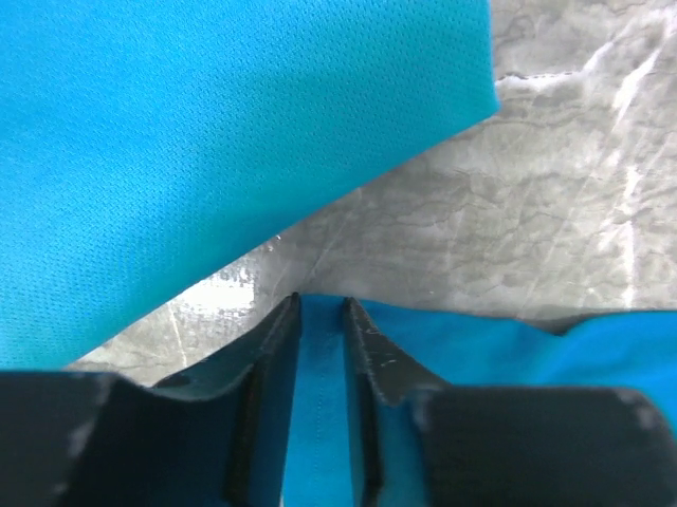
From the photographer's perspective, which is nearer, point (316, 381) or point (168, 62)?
point (168, 62)

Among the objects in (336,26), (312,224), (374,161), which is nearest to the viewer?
(336,26)

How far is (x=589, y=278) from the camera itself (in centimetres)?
15.6

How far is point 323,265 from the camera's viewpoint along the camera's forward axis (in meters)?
0.149

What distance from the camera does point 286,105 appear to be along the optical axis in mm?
101

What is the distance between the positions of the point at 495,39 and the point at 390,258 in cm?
7.9

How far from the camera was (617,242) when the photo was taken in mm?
152

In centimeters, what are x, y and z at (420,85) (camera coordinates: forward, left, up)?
(10.5, -2.1, 4.4)

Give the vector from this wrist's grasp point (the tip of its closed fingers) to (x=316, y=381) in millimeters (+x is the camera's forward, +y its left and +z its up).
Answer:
(11, 2, -31)

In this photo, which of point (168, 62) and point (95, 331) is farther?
point (95, 331)

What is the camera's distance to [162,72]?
3.84 inches

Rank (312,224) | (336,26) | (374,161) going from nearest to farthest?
(336,26) < (374,161) < (312,224)

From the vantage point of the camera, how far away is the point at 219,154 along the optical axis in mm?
103

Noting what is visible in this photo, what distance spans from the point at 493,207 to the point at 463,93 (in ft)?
0.163

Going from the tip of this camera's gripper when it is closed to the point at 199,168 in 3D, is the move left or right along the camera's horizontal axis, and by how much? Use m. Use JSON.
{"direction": "left", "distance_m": 0.029}

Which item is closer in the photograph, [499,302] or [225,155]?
[225,155]

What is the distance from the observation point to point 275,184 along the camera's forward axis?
110 millimetres

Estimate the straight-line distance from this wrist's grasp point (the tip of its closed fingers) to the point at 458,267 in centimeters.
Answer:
5.2

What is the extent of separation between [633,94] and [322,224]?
4.46 inches

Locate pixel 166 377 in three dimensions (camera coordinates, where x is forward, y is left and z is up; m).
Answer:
(0.076, 0.031, -0.022)

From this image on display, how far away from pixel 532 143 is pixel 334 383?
113mm

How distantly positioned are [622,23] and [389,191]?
0.090m

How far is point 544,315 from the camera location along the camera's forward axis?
0.522 feet

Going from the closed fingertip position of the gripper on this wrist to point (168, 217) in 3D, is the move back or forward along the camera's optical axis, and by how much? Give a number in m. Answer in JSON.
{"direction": "back", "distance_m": 0.041}

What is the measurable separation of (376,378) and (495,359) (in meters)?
0.097

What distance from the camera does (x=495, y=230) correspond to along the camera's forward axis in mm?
148

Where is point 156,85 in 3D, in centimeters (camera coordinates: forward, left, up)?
(9.9, 4.3, 4.1)
